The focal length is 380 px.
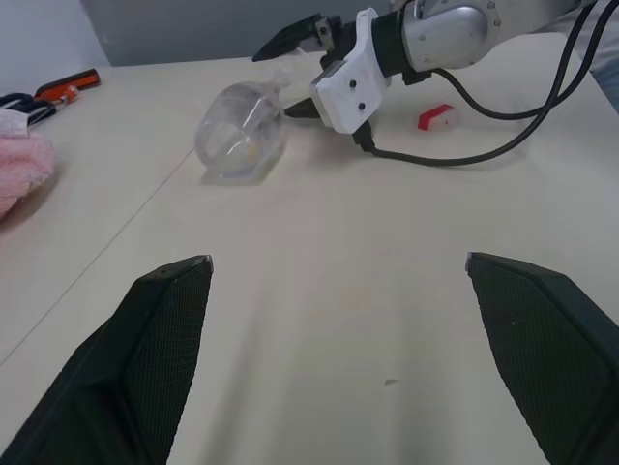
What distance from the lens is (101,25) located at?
0.732m

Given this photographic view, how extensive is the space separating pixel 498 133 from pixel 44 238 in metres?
0.397

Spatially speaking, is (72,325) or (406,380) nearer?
(406,380)

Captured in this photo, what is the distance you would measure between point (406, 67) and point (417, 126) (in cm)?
6.8

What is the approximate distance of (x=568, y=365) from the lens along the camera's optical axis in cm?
6.5

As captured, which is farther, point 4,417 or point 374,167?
point 374,167

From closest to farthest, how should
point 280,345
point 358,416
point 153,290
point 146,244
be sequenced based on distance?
point 153,290, point 358,416, point 280,345, point 146,244

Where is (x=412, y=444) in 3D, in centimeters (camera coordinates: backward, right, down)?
(-16.2, 4.3, 9.1)

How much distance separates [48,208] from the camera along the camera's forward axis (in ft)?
1.154

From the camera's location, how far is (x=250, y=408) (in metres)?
0.184

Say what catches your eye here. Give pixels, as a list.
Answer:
- wine glass [236,137]

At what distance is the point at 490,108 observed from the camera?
0.369 m

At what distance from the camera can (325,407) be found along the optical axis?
0.589 ft

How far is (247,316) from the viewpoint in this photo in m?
0.227

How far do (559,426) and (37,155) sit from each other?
0.451 m

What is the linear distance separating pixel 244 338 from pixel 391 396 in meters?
0.085

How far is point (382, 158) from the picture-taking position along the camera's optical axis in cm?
33.3

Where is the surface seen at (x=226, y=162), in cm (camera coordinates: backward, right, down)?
(-34.1, -7.5, -6.2)
